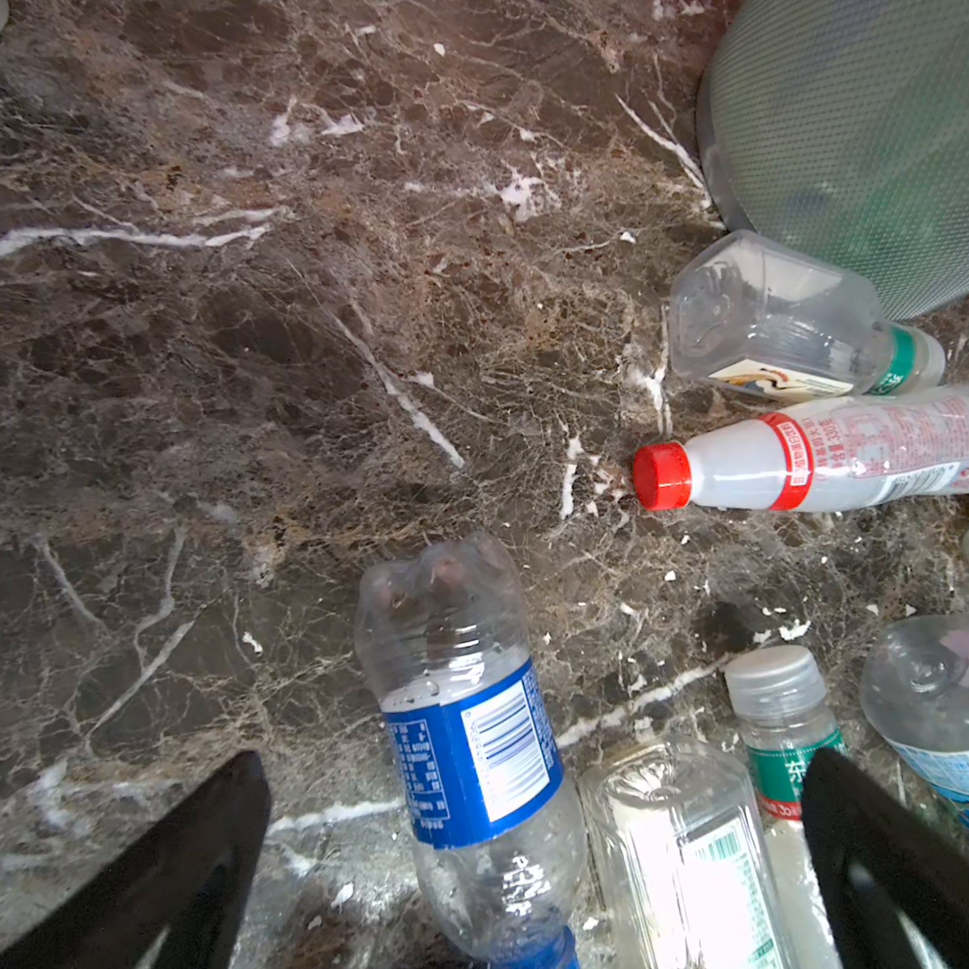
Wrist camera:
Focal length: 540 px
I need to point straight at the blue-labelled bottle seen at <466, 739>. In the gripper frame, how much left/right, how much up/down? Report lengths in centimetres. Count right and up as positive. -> (-1.9, -6.4)
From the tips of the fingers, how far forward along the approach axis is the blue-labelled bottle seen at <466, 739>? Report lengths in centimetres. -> 5.9
